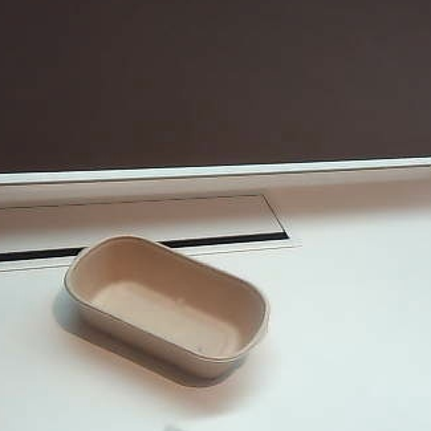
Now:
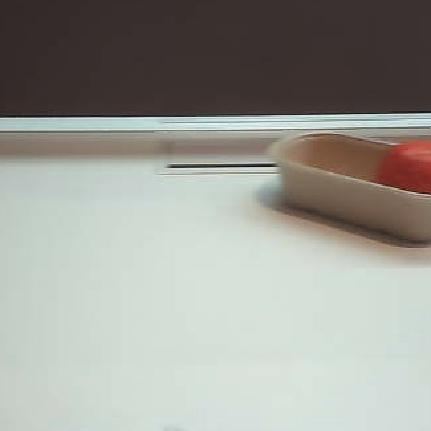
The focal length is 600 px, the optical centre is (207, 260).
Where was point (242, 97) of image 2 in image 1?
[32, 157]
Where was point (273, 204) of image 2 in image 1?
[71, 325]
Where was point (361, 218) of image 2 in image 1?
[157, 354]
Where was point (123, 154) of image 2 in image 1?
out of view
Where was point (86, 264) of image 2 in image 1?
out of view
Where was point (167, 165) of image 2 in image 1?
out of view
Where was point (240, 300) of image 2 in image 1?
out of view
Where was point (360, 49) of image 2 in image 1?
[156, 114]
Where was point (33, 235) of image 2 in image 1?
out of view
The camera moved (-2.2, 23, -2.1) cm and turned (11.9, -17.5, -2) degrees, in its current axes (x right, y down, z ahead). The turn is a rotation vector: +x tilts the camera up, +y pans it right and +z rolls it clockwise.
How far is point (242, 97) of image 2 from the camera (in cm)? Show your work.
In image 1: (32, 157)
Lens distortion: small
Without the rotation = (32, 157) rotated by (-11.9, 17.5, 2) degrees = (223, 282)
Shift in y = 282 − 97 = 185 px
Pixels from centre = 282 − 260 = 22 px
Depth = (focal length × move down − pixels from centre × move ahead) ÷ shift = (600 × 23 − 22 × (-2.1)) ÷ 185 = (13800 − (-46.2)) ÷ 185 = 13846.2 ÷ 185 = 74.8 cm
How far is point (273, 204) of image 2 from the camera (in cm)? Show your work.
In image 1: (71, 325)
Lens distortion: small
Without the rotation = (71, 325) rotated by (-11.9, 17.5, 2) degrees = (251, 452)
Shift in y = 452 − 204 = 248 px
Pixels from centre = 452 − 260 = 192 px
Depth = (focal length × move down − pixels from centre × move ahead) ÷ shift = (600 × 23 − 192 × (-2.1)) ÷ 248 = (13800 − (-403.2)) ÷ 248 = 14203.2 ÷ 248 = 57.3 cm
